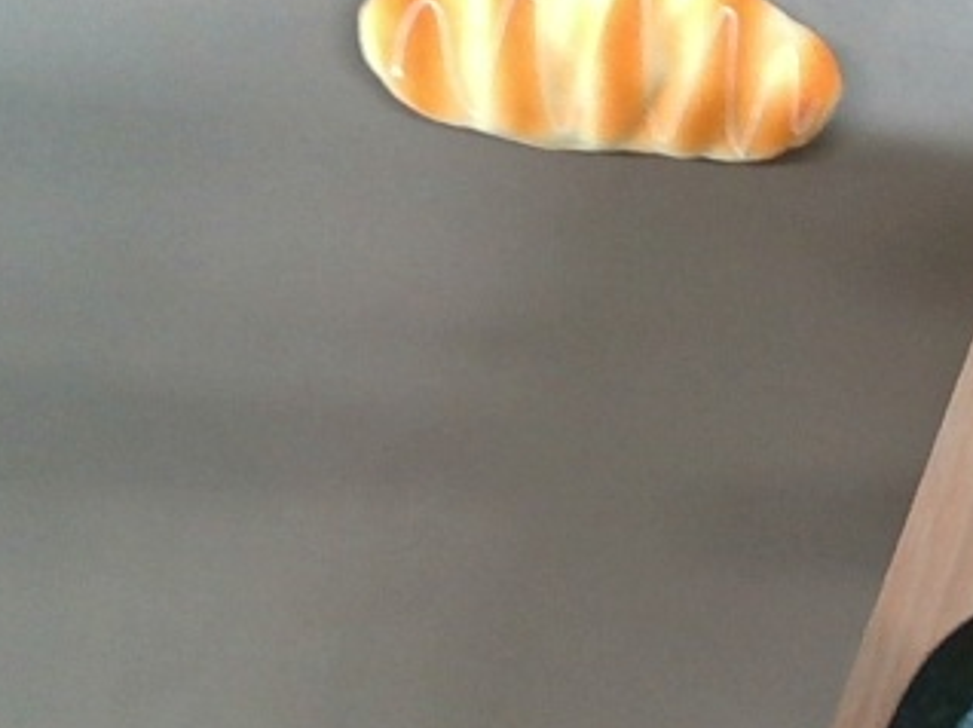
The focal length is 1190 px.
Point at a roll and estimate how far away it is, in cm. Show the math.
Pixel: (601, 44)
Edge pixels: (359, 19), (829, 51)
Apparent size = √((829 - 359)² + (51 - 19)²) = 471 px
Real size ≈ 13.1 cm
Distance = focal length · real size / apparent size = 1190 · 13.1 / 471 = 33.1 cm
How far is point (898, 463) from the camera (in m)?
0.401
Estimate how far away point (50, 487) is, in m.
0.383
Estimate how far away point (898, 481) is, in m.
0.403
